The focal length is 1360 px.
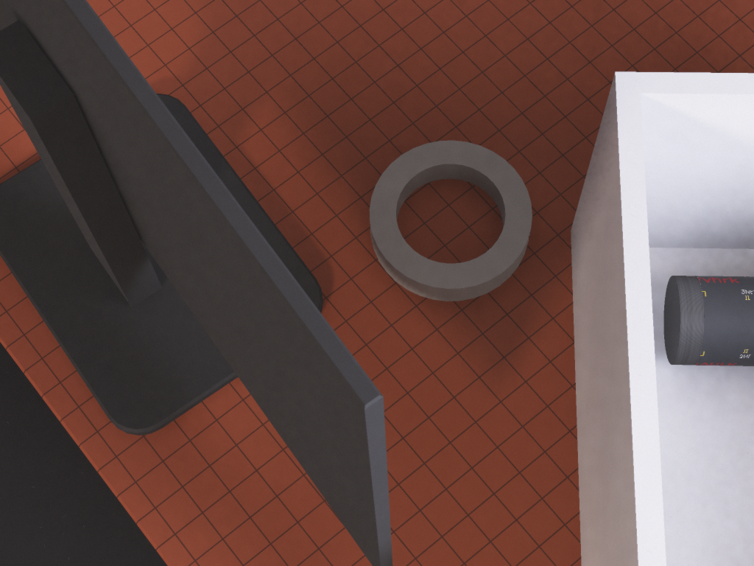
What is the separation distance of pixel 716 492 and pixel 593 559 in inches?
4.65

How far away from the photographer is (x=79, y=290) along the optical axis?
3.089 feet

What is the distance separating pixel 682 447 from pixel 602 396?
5.46 inches

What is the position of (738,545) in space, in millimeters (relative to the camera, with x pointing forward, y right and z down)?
(874, 233, 169)

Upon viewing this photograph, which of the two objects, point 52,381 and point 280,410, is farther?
point 52,381

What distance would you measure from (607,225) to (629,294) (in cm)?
8.0

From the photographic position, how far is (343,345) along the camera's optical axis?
0.47 meters

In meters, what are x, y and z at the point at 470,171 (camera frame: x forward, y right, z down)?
(0.960, 0.066, -0.079)

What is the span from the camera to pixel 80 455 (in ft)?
5.50

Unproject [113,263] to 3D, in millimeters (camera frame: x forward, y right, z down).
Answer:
(866, -168, -12)

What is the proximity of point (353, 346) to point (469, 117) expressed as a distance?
0.20 metres

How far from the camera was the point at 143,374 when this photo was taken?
0.92 metres

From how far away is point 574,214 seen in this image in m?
0.97

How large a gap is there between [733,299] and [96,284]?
0.43m

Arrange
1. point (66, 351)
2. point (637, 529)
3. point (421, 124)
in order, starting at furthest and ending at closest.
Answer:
1. point (421, 124)
2. point (66, 351)
3. point (637, 529)

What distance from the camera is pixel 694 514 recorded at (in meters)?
0.88

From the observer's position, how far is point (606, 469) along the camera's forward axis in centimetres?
76.9

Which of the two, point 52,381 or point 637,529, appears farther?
point 52,381

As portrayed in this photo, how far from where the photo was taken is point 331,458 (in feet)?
2.14

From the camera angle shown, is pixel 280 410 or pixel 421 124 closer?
pixel 280 410

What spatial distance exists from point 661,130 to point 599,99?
214mm

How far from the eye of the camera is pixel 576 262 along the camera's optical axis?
0.92 meters

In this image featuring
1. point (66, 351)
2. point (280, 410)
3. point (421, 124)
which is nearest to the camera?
point (280, 410)
